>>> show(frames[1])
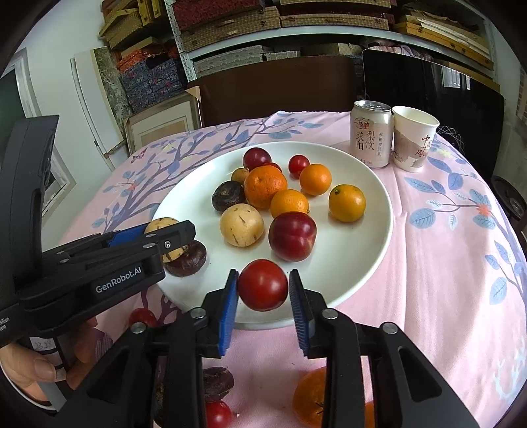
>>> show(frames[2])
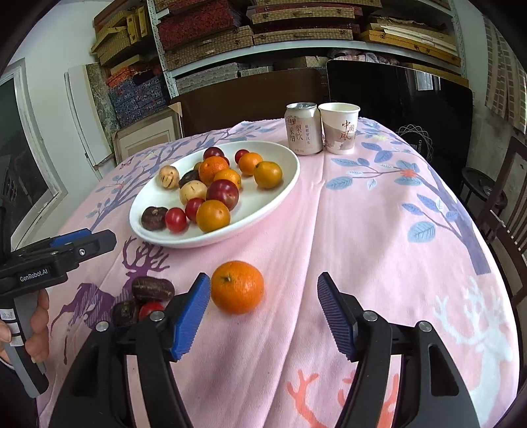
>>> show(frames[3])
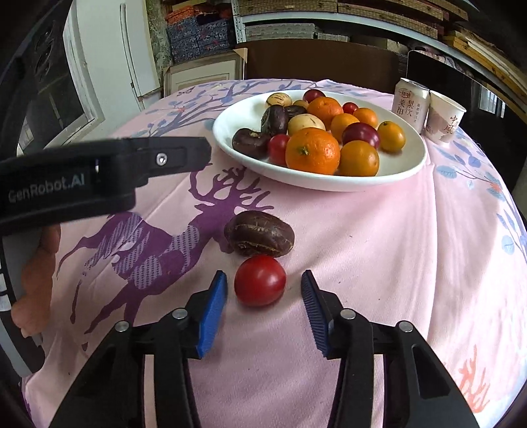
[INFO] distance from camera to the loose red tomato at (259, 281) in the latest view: 10.5 cm
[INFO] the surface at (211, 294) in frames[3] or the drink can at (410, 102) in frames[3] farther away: the drink can at (410, 102) in frames[3]
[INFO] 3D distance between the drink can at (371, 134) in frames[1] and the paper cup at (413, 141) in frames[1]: 6.2 cm
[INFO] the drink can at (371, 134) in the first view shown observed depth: 22.0 cm
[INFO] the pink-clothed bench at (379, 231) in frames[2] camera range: 18.7 cm
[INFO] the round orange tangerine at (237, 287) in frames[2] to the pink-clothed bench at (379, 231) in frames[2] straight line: 15.0 cm
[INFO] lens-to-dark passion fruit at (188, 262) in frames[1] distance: 17.1 cm
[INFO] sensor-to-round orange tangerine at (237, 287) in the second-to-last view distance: 14.1 cm
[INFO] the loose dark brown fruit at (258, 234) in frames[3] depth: 11.1 cm
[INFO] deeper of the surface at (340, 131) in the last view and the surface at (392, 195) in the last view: the surface at (340, 131) in the last view
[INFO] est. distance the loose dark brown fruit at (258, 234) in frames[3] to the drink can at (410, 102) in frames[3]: 32.0 cm
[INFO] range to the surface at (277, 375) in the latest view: 9.1 cm
